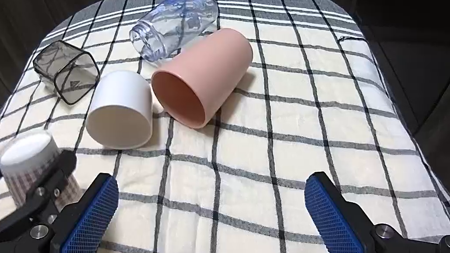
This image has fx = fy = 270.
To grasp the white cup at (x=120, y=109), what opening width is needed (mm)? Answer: 63 millimetres
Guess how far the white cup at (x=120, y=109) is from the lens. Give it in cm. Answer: 24.2 centimetres
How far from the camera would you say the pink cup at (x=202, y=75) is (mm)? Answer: 255 millimetres
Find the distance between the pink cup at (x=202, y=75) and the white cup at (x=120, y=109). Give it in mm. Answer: 84 millimetres
